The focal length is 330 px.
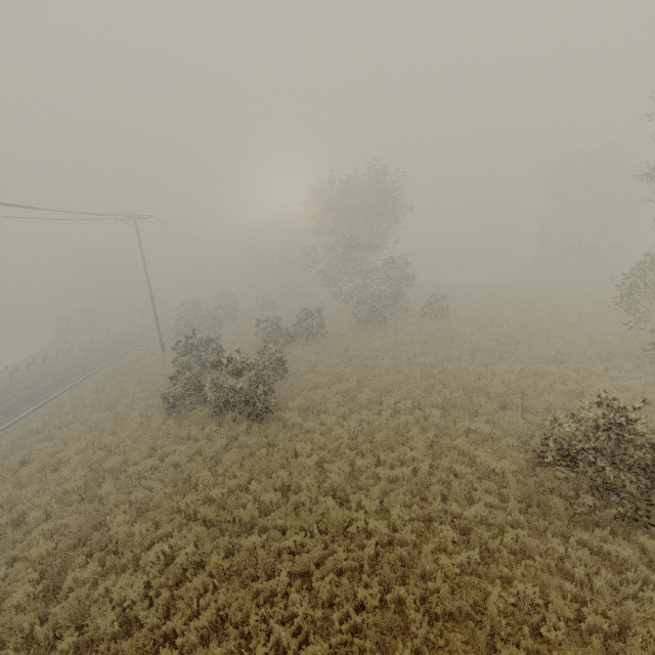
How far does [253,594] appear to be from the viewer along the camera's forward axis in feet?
24.2

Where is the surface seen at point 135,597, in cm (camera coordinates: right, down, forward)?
(-436, 612, 744)

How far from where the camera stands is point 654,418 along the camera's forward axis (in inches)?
438

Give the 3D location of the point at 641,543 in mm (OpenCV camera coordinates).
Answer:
(6944, 4792, 7250)

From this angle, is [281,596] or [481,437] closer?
[281,596]

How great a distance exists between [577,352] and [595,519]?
12.2m

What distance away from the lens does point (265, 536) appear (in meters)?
8.38

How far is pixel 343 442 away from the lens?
12.0 meters

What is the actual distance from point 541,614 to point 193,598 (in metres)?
7.23

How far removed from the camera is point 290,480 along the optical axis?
1044cm

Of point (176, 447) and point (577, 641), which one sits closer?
point (577, 641)

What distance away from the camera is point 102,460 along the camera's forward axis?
527 inches

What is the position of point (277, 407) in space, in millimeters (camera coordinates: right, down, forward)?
(-2489, 4028, 16422)

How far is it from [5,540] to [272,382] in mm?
11780

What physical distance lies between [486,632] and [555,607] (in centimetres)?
160

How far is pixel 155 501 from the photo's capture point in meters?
10.6

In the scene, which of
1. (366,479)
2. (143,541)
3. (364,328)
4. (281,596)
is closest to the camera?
(281,596)

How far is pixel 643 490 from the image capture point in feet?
26.1

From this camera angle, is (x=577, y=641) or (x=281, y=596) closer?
(x=577, y=641)

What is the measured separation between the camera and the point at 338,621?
21.7 feet

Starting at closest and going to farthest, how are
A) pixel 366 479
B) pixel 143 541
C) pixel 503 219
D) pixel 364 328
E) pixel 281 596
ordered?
pixel 281 596 → pixel 143 541 → pixel 366 479 → pixel 364 328 → pixel 503 219
